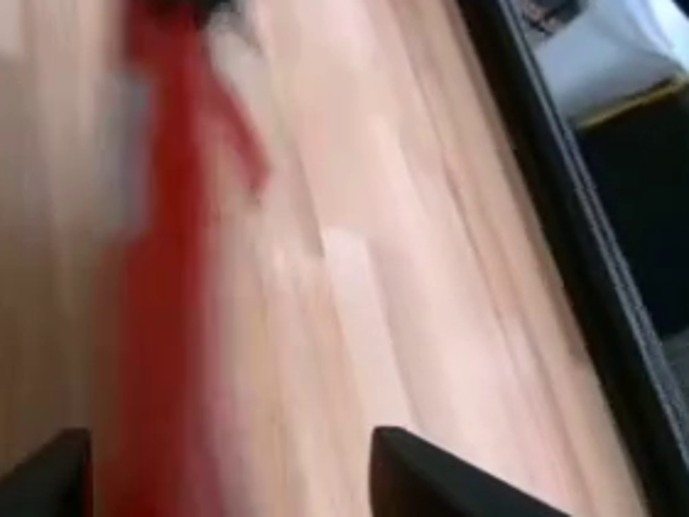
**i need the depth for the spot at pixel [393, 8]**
around 36.5 centimeters

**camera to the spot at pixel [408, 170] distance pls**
around 30.3 centimeters

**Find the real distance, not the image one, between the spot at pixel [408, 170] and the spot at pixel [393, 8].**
around 9.8 centimeters

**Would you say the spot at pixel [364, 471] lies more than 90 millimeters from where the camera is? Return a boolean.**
true

